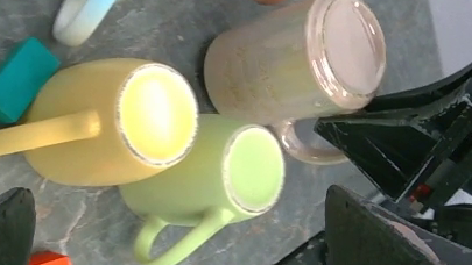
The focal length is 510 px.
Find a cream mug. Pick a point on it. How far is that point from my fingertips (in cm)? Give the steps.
Where the fingertips would meet: pixel (177, 195), depth ≈ 14.9 cm
Cream mug: pixel (294, 66), depth ≈ 33.3 cm
Ahead = object depth − fingertip depth = 33.3 − 14.9 = 18.4 cm
Right of the fingertips ≈ 7.5 cm
Down from the fingertips ≈ -6.2 cm
Straight-line distance = √(ahead² + right² + down²) = √(18.4² + 7.5² + (-6.2)²) = 20.8 cm
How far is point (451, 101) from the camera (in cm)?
29.3
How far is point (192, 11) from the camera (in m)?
0.427
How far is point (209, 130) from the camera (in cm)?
32.0
